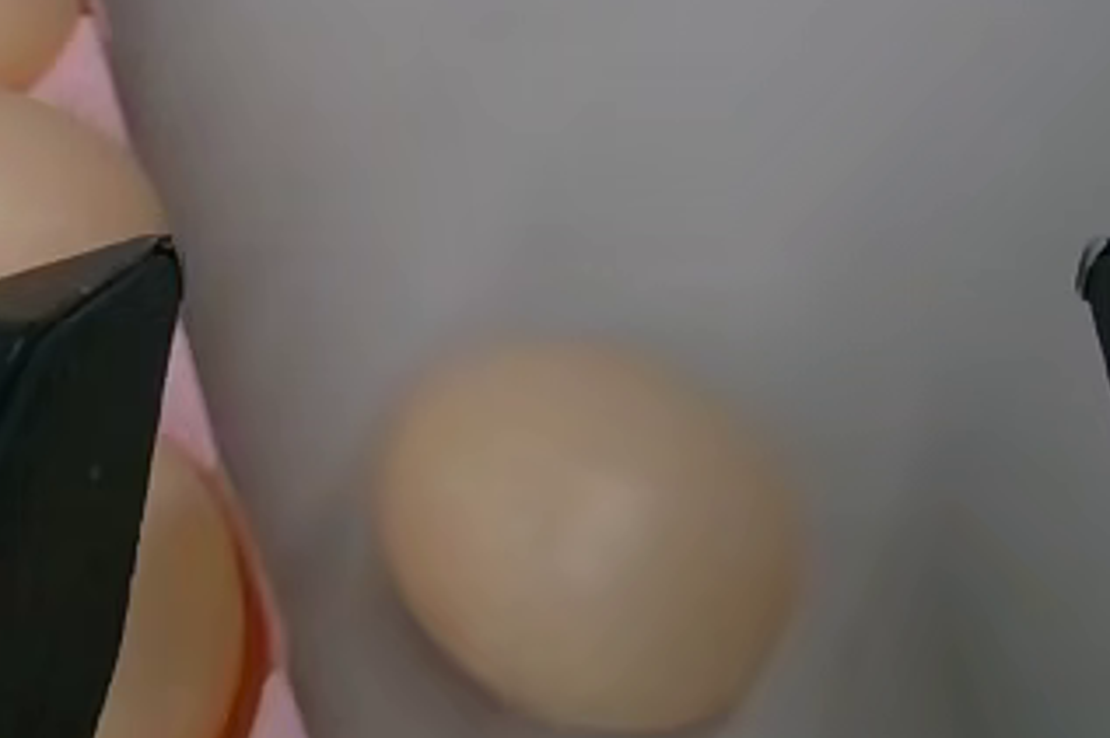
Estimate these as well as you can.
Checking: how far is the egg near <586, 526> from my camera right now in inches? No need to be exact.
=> I'd estimate 5 in.
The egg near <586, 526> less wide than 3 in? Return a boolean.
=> true
